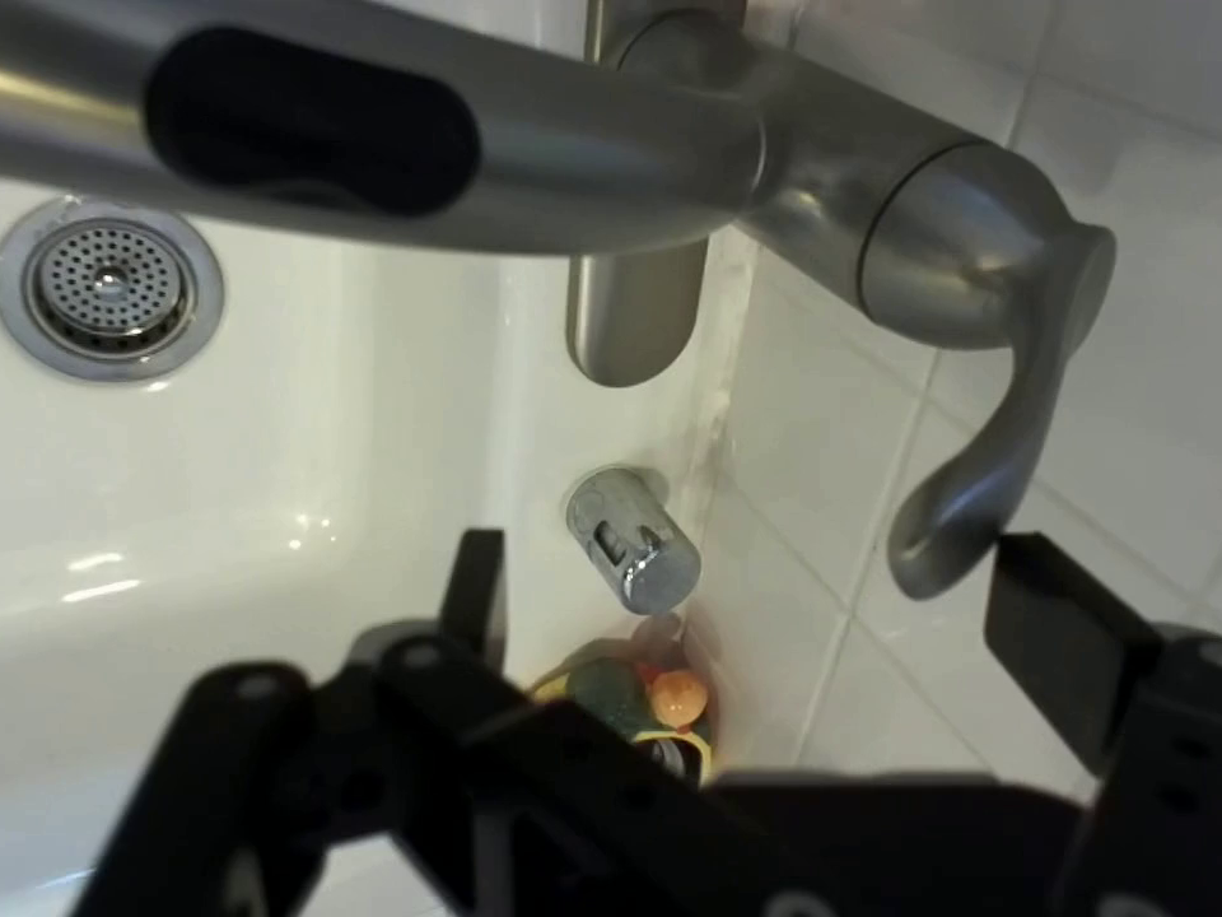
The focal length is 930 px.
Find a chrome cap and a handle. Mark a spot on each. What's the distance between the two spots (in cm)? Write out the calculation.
Chrome cap: pixel (633, 541), depth ≈ 42.7 cm
Handle: pixel (1002, 433), depth ≈ 17.2 cm
Difference across the image ≈ 6.8 cm
Depth difference = 42.7 - 17.2 = 25.5 cm
Straight-line distance = √(difference across the image² + depth difference²) = √(6.8² + 25.5²) = 26.4 cm
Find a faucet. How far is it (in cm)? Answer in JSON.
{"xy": [626, 166], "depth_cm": 15.3}
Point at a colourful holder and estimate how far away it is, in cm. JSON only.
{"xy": [639, 701], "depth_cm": 50.6}
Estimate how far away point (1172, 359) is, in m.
0.252
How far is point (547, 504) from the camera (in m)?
0.467
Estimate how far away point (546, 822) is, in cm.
8.6
